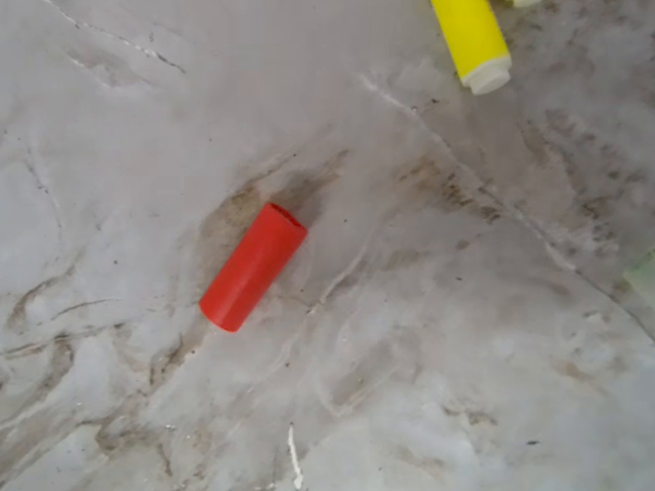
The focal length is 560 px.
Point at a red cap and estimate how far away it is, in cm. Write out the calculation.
Pixel: (273, 238)
Edges: (215, 323), (289, 213)
Size in the image = sqrt((289 - 215)**2 + (323 - 213)**2) = 133 px
Actual size ~ 4.0 cm
Depth = focal length * actual size / size in the image = 560 * 4.0 / 133 = 16.8 cm
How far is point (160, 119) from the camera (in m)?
0.196
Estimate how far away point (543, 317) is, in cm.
16.8
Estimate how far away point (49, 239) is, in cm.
20.2
